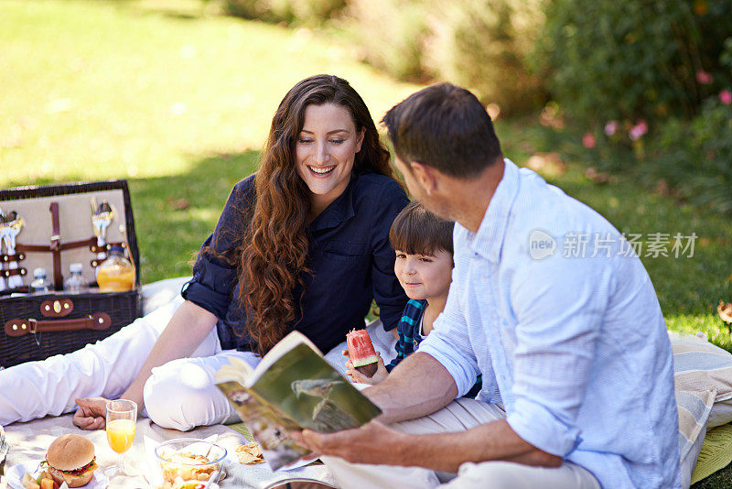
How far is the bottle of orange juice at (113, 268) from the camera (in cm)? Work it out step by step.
Edges: (115, 244), (115, 292)
Physical size ≈ 26.8 cm
Size in the image = 292 - 244 = 48 px
Focal length ≈ 740 px
Depth = focal length × physical size / size in the image = 740 × 26.8 / 48 = 413.2 cm
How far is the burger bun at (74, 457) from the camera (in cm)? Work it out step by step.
Edges: (71, 433), (71, 487)
Physical size ≈ 20.6 cm
Size in the image = 487 - 433 = 54 px
Depth = focal length × physical size / size in the image = 740 × 20.6 / 54 = 282.3 cm
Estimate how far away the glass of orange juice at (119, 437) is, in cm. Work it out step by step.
Edges: (122, 399), (120, 474)
Physical size ≈ 30.2 cm
Size in the image = √((122 - 120)² + (474 - 399)²) = 75 px
Depth = focal length × physical size / size in the image = 740 × 30.2 / 75 = 298.0 cm
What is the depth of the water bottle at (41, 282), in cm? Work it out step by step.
Edges: (40, 267), (40, 293)
Physical size ≈ 14.4 cm
Size in the image = 293 - 267 = 26 px
Depth = focal length × physical size / size in the image = 740 × 14.4 / 26 = 409.8 cm
